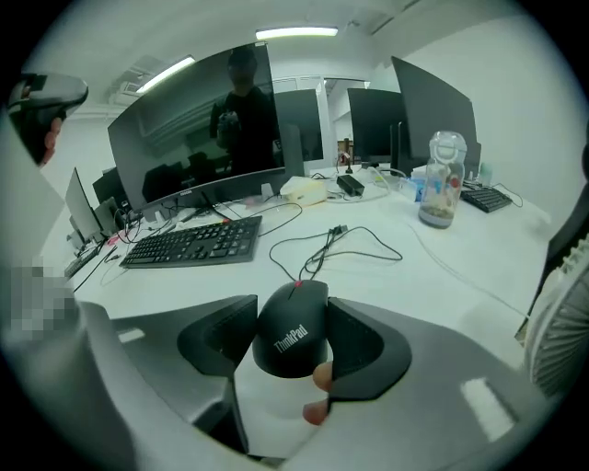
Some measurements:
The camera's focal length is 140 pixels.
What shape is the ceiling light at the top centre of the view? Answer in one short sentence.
It is a long, thin bar.
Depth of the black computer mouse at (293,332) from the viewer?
74 millimeters
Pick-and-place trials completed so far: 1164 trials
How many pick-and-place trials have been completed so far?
1164 trials
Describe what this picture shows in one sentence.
A gripper holds a black ThinkPad mouse over a white office desk with monitors, a keyboard, cables and a clear bottle.
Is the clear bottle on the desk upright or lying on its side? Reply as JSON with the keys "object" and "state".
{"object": "clear bottle", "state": "upright"}
